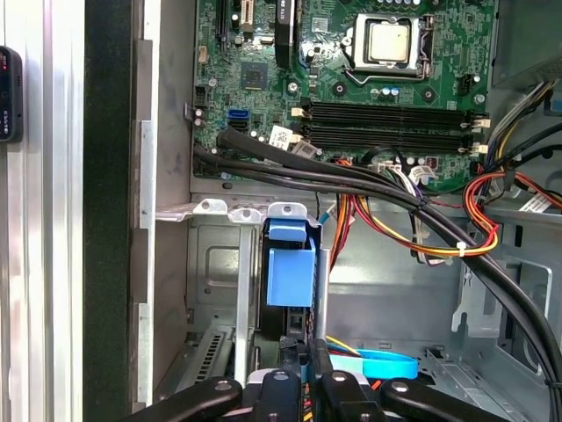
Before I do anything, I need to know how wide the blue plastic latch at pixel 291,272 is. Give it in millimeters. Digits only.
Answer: 21
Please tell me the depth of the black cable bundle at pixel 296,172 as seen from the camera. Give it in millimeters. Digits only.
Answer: 221
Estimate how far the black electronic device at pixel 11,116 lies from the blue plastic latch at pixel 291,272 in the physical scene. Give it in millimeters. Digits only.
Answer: 288
